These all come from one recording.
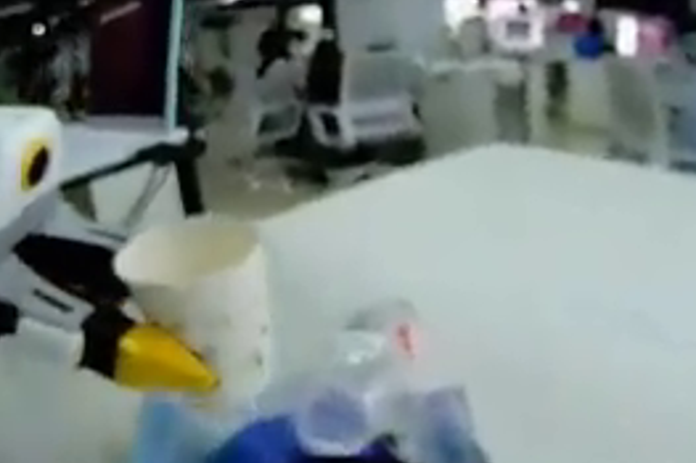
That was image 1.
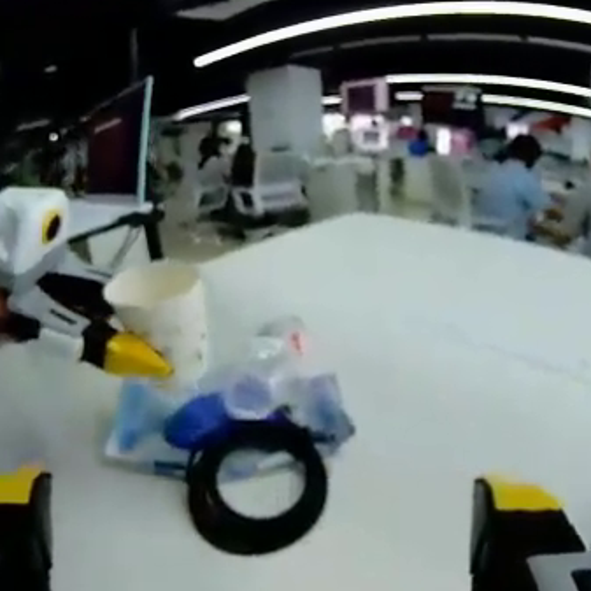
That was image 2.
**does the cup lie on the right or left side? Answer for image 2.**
Left.

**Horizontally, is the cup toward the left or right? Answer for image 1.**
Left.

